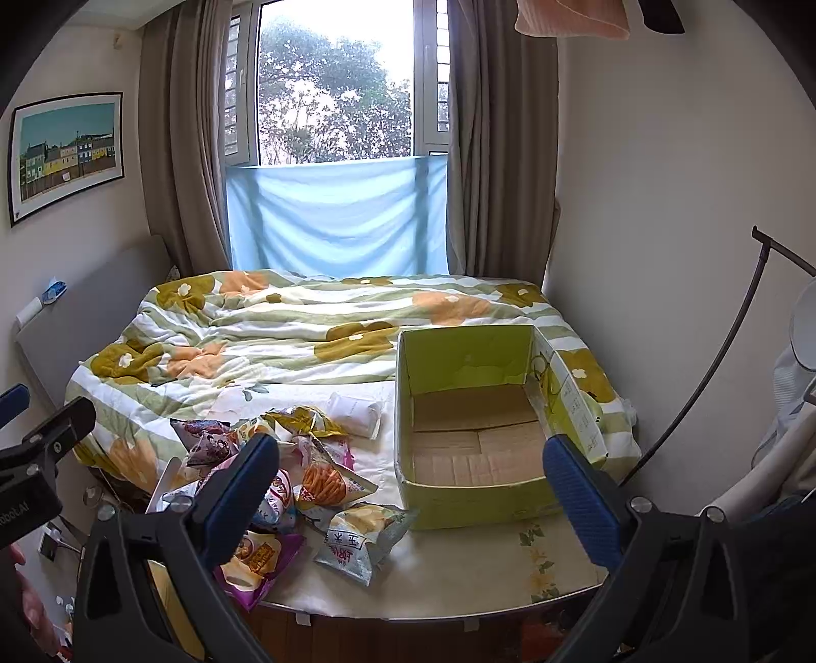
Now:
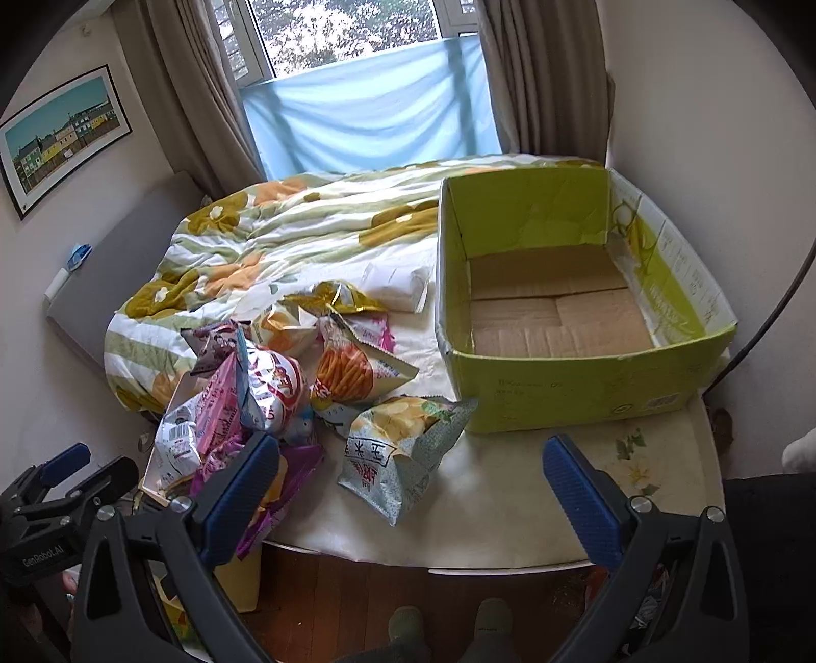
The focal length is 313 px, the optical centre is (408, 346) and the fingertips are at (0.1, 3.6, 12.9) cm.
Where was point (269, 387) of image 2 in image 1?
[272, 492]
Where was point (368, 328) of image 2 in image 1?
[335, 449]
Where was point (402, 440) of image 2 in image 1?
[369, 533]
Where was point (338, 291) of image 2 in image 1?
[314, 419]
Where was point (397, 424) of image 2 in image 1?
[364, 522]
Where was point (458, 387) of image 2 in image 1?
[406, 501]
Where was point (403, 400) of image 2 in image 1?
[367, 507]
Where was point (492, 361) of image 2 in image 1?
[429, 488]
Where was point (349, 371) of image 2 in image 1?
[328, 484]
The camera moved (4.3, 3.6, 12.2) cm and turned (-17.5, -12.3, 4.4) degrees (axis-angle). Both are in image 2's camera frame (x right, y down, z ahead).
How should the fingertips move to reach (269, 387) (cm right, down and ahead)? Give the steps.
In image 1: (272, 492)
Lens distortion: too large to triangulate
Estimated depth ≈ 23.7 cm
Right of the camera ≈ -11.4 cm
Down from the camera ≈ 3.3 cm
Offset = (right, down, depth) - fingertips = (-11.4, 3.3, 23.7) - (0.1, 3.6, 12.9) = (-11.5, -0.3, 10.8) cm
If I closed now, would that point be between the fingertips? no
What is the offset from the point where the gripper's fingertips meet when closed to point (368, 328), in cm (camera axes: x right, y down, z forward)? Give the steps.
In image 1: (335, 449)
Lens distortion: too large to triangulate
Estimated depth ≈ 35.1 cm
Right of the camera = (x - centre x) · depth / focal length = (368 - 408) · 35.1 / 313 = -4.5 cm
Down from the camera = (y - centre y) · depth / focal length = (328 - 346) · 35.1 / 313 = -2.0 cm
Offset = (right, down, depth) - fingertips = (-4.5, -2.0, 35.1) - (0.1, 3.6, 12.9) = (-4.6, -5.6, 22.2) cm
If I closed now, would that point be between the fingertips? no
